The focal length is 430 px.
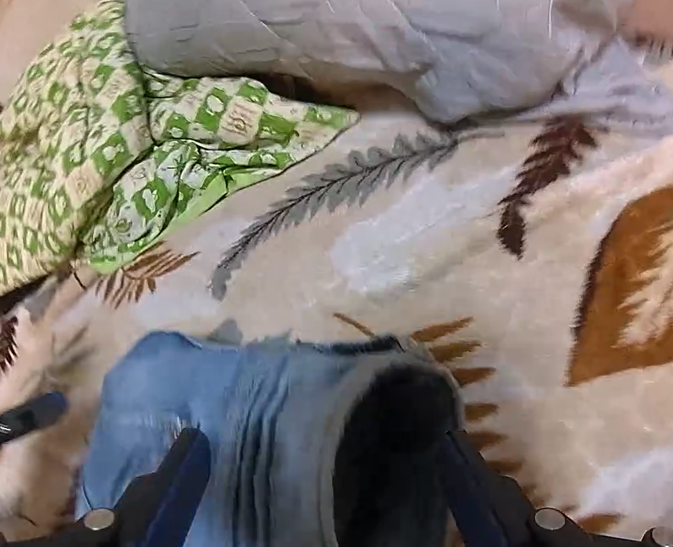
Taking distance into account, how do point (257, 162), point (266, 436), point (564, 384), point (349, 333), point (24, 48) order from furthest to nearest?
point (24, 48)
point (257, 162)
point (349, 333)
point (564, 384)
point (266, 436)

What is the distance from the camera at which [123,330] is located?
1.226 feet

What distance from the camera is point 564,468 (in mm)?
161

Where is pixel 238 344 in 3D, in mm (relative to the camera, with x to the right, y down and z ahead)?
(-70, 50, 295)

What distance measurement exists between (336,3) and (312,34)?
35mm

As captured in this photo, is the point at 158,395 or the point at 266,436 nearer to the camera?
the point at 266,436

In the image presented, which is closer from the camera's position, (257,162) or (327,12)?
(327,12)

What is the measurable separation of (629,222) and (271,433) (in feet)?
0.735

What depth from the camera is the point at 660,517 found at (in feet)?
0.393

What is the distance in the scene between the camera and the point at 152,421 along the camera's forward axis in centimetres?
18.3

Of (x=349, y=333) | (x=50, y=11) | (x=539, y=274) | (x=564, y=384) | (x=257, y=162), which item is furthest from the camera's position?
(x=50, y=11)

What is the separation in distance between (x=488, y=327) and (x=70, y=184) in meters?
0.453

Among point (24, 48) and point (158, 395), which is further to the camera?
point (24, 48)

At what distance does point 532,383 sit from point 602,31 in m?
0.278

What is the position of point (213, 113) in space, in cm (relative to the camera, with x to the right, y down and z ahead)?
(-12.3, -16.7, 40.2)

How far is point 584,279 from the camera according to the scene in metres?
0.206

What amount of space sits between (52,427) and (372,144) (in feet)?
1.361

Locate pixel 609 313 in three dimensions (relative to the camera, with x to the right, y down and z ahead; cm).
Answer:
(14.4, 1.7, 18.9)

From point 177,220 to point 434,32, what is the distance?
307 mm

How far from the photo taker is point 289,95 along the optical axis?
392 millimetres

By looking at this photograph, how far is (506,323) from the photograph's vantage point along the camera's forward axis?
0.706ft

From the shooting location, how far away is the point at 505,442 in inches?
7.14

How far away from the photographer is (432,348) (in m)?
0.228
